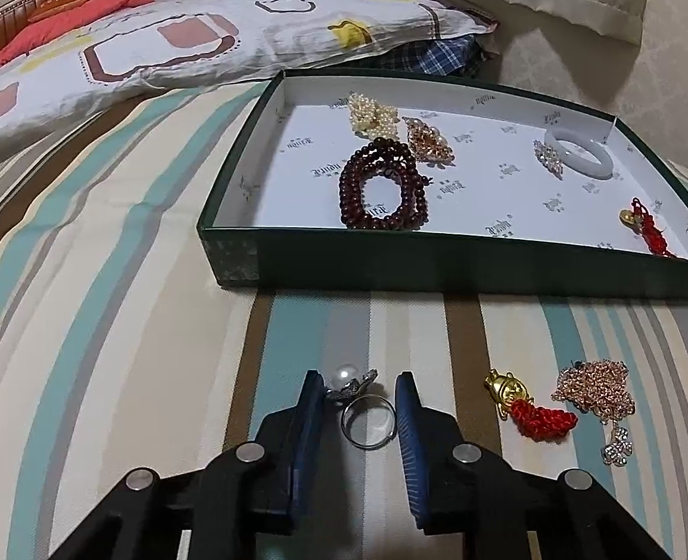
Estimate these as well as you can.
The point at (x=347, y=501) lies at roughly 4.0 inches from the camera.
The point at (x=332, y=406) sits 4.9 inches from the camera.
Straight-line distance, the point at (x=513, y=143) to the point at (x=461, y=202): 4.4 inches.
